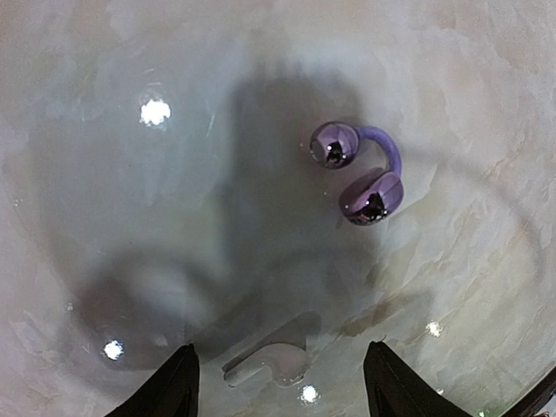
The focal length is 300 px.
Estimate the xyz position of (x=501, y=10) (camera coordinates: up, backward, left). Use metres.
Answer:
(0.082, -0.081, -0.093)

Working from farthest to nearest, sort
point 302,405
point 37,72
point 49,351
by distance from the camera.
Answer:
point 302,405, point 49,351, point 37,72

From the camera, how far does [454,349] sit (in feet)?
0.400

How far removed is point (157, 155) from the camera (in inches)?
2.99

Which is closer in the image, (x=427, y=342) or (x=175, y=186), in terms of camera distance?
(x=175, y=186)

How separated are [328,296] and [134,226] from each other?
0.066 m

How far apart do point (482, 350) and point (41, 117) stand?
22.3 cm

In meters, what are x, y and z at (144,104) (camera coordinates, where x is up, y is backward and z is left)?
(0.028, -0.072, 0.036)

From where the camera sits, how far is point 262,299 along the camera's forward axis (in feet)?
0.305

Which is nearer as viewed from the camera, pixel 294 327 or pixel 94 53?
pixel 94 53

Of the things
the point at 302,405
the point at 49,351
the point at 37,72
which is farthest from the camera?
the point at 302,405

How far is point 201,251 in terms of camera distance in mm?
85

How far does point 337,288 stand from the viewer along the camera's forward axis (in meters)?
0.097

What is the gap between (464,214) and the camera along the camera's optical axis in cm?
10.0

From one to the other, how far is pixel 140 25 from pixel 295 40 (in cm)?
4.3

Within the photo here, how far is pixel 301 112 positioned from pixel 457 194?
0.216 ft

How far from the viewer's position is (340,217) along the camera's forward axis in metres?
0.090

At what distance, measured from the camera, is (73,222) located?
76mm

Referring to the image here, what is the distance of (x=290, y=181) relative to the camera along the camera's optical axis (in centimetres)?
8.4

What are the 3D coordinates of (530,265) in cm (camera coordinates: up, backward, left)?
(-3.1, -11.9, -13.5)

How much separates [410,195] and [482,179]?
3.7 cm

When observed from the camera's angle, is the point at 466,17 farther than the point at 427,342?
No

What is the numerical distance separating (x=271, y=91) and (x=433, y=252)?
81 millimetres
